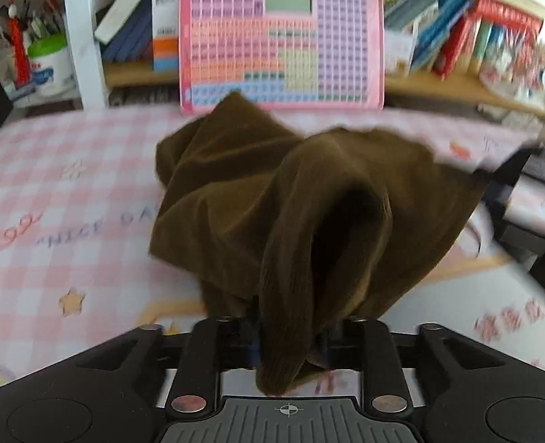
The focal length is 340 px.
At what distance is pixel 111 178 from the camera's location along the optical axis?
1.187 ft

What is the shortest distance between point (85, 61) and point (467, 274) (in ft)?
1.86

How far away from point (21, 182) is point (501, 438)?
1.575ft

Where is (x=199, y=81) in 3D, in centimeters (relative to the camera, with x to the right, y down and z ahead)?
(-10.3, -19.3, 44.2)

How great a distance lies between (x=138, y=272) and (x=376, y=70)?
0.45 m

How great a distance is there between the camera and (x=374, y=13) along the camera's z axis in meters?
0.46

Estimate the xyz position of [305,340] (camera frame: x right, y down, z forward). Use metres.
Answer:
(0.010, 0.038, 0.105)

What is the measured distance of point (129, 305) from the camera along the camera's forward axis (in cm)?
25.9

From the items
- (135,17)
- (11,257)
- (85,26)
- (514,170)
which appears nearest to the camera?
(514,170)

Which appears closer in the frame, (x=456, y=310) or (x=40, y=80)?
(x=456, y=310)

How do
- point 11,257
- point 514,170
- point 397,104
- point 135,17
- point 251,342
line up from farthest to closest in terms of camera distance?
1. point 397,104
2. point 135,17
3. point 11,257
4. point 514,170
5. point 251,342

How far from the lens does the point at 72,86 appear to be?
50.5 cm

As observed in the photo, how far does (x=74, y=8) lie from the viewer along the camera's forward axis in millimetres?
349

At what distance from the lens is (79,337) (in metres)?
0.23

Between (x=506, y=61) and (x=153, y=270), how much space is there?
0.71m

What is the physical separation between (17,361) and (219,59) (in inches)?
17.00

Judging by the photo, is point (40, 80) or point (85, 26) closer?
point (85, 26)

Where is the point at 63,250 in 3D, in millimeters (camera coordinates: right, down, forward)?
(-204, 28, 288)

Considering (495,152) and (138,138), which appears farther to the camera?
(495,152)

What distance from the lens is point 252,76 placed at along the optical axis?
0.46 metres

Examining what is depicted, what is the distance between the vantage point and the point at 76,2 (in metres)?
0.34

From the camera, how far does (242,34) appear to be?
1.412 ft

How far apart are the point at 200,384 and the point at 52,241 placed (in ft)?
1.00
